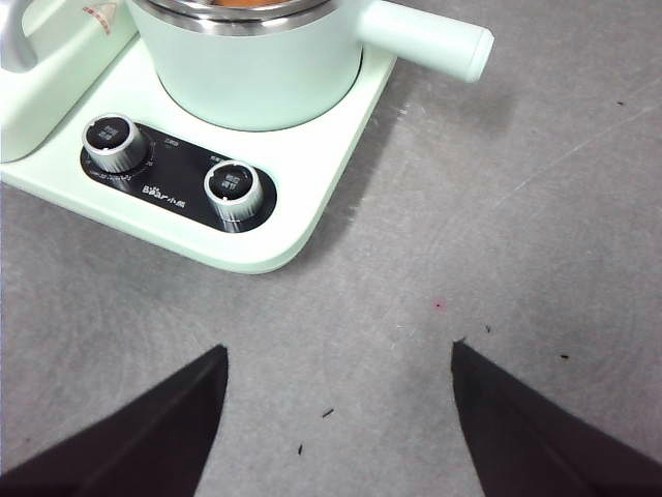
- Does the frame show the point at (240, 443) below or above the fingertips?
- below
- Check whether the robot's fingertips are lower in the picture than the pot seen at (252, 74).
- yes
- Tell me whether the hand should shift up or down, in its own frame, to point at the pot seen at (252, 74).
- up
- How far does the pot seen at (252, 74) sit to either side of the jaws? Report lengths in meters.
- 0.051 meters left
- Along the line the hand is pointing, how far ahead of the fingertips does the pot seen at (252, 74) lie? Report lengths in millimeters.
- 189 millimeters
